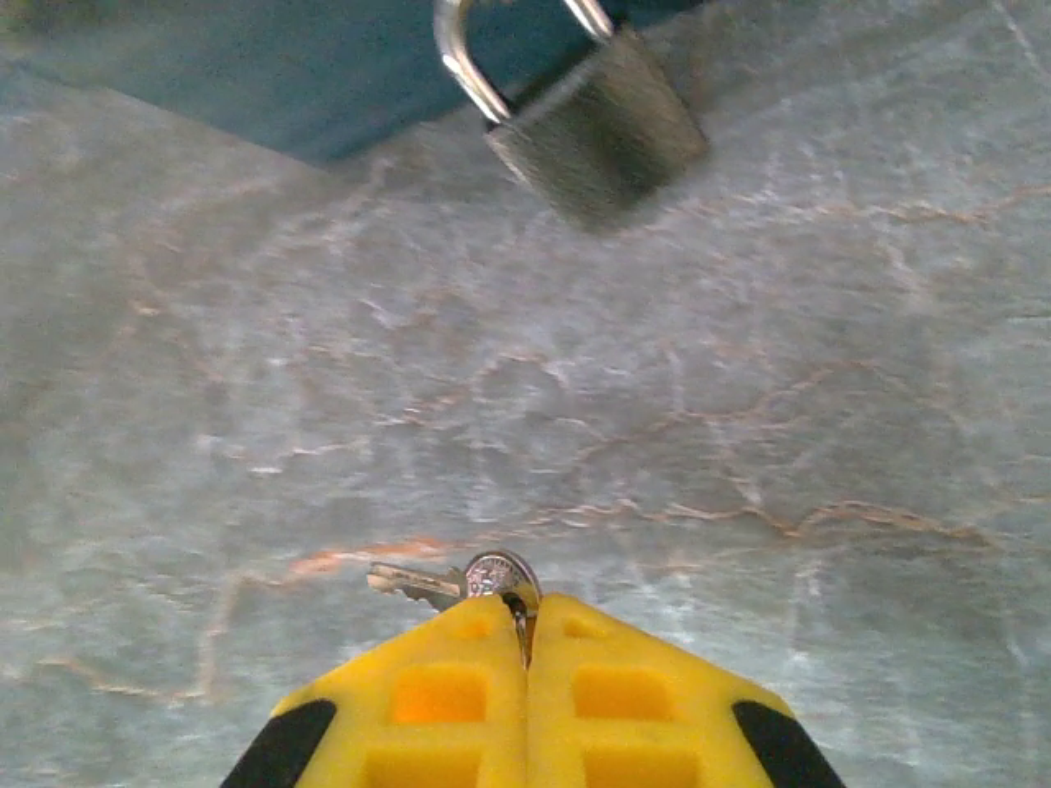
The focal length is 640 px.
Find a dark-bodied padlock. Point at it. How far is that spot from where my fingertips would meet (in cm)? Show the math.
Where the fingertips would meet: at (534, 630), depth ≈ 9.3 cm
Dark-bodied padlock: at (608, 132), depth ≈ 11.5 cm
Ahead = object depth - fingertip depth = 11.5 - 9.3 = 2.2 cm
Right of the fingertips ≈ 1.3 cm
Down from the fingertips ≈ -8.1 cm
Straight-line distance = sqrt(ahead^2 + right^2 + down^2) = sqrt(2.2^2 + 1.3^2 + (-8.1)^2) = 8.5 cm
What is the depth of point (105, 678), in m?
0.220
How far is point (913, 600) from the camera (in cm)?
11.2
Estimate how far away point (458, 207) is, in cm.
15.3
